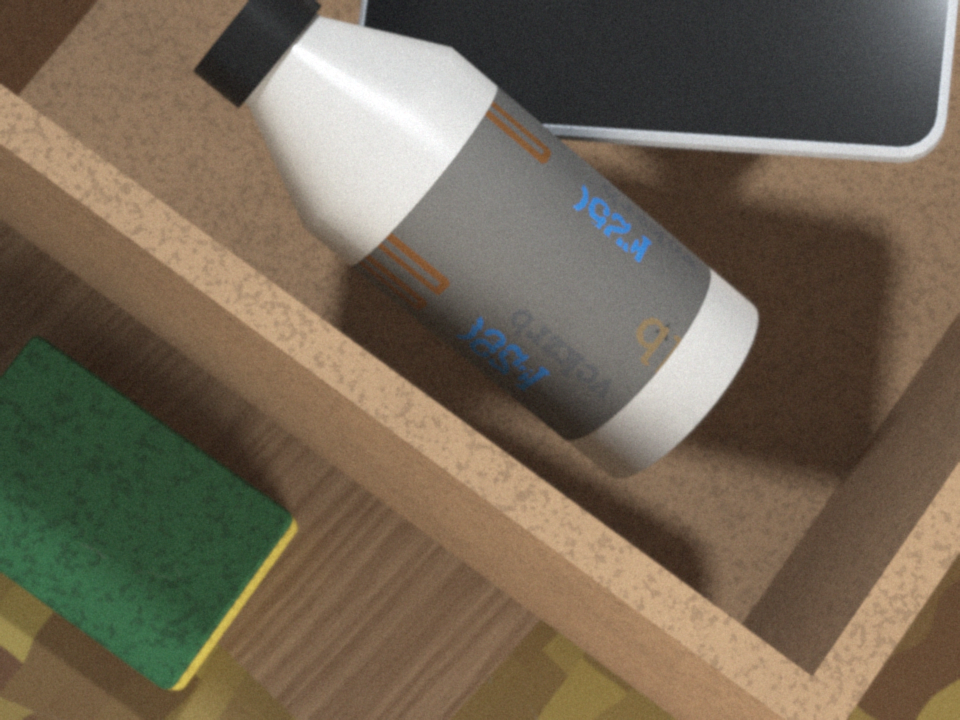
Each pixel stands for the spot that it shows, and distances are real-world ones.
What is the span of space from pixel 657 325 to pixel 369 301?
172 mm

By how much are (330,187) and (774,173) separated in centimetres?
21.7

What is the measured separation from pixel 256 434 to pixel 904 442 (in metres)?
0.196

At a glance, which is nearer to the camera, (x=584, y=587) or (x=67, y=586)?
(x=584, y=587)

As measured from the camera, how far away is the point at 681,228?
0.556 m

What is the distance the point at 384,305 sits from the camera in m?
0.549

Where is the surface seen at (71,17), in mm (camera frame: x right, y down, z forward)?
(-129, -108, 557)

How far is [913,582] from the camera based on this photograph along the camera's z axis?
369 mm

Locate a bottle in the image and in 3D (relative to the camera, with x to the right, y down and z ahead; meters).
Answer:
(487,229), at (0.002, -0.028, 0.385)

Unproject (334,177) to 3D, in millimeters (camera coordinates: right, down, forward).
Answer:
(-32, -40, 384)

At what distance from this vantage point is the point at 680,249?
40.8 cm

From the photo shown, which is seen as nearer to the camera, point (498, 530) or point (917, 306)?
point (498, 530)

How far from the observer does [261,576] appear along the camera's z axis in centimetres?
52.7

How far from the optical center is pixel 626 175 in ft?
1.834

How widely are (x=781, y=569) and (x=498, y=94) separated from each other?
0.662ft

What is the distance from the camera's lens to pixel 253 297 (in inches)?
14.86

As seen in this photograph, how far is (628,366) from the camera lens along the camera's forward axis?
0.394 metres

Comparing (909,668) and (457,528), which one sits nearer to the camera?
(457,528)
